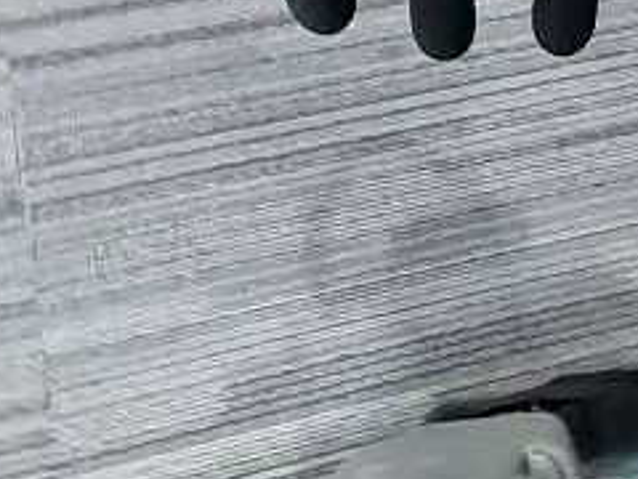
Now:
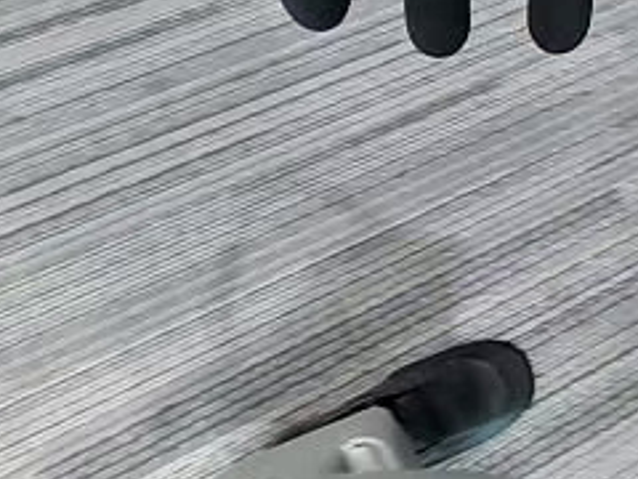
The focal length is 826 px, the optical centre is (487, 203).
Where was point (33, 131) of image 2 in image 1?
[277, 73]
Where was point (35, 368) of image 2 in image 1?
[239, 291]
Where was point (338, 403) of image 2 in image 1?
[501, 393]
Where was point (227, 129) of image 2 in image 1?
[443, 106]
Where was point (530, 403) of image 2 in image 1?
out of view
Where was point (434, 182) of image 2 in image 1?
[634, 199]
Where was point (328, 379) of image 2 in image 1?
[493, 367]
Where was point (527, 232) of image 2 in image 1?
out of view
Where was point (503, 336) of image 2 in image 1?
out of view
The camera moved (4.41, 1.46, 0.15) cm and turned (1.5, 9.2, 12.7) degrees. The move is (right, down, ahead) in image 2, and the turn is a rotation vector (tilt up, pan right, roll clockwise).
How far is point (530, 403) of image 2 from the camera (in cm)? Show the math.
Same point in image 1: out of view, so can't triangulate
Depth ≈ 53.4 cm
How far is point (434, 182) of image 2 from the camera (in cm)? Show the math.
Same point in image 1: (634, 199)
Lens distortion: small
With the camera's turn undone = (634, 199) rotated by (-1.5, -9.2, -12.7) degrees = (499, 203)
Shift in x = 499 - 434 = 65 px
Pixels from centre = 499 - 487 = 12 px
Depth = (focal length × move right - pixels from centre × move ahead) / shift = (826 × 4.41 - 12 × 0.15) / 65 = (3642.66 - 1.8) / 65 = 3640.86 / 65 = 56.0 cm
